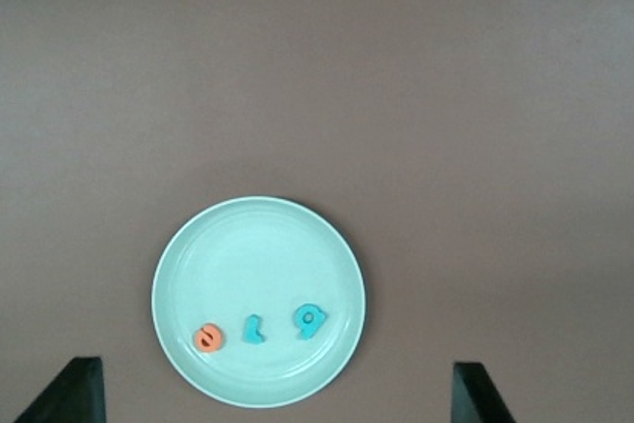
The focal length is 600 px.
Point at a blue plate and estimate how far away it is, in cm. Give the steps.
Location: (259, 298)
Edge pixels: (152, 301), (365, 301)
Size in the image = 365 - 152 = 213 px
Physical size ≈ 19.8 cm
Distance from the camera = focal length × physical size / size in the image = 600 × 19.8 / 213 = 55.8 cm
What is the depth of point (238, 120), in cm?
56.9
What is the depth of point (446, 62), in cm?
56.2
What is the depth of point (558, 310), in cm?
56.6
